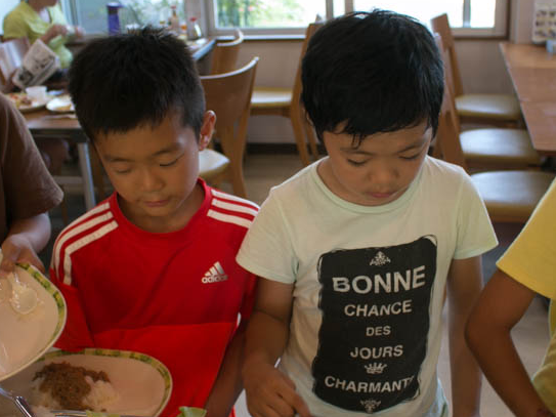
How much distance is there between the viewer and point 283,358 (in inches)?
45.8

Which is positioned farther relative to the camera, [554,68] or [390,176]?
[554,68]

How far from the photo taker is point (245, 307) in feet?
3.92

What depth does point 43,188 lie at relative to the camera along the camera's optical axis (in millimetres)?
1384

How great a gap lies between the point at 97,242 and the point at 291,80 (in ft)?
13.1

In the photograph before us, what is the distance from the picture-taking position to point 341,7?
4912 millimetres

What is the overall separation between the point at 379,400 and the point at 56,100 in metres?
2.63

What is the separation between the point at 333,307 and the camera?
1041 millimetres

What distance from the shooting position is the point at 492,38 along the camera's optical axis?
465 cm

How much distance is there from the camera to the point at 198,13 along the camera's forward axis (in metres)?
5.05

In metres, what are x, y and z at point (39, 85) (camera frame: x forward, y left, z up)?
(3.62, 1.23, 0.64)

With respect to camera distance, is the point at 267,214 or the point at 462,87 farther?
the point at 462,87

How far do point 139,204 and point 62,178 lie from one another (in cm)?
312

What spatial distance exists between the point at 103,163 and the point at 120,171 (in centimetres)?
5

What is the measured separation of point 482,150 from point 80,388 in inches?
102

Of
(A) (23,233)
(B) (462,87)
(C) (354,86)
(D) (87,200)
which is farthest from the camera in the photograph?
(B) (462,87)

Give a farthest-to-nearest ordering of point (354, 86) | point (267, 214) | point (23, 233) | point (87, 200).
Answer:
point (87, 200) → point (23, 233) → point (267, 214) → point (354, 86)

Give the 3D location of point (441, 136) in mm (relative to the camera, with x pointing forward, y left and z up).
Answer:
(2690, -640, 280)

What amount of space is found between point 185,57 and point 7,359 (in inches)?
22.0

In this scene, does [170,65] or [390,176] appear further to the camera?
[170,65]

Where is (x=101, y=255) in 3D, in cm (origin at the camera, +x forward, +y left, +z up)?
(117, 29, -8)

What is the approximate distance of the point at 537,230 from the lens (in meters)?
0.92

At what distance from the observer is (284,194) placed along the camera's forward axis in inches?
41.3
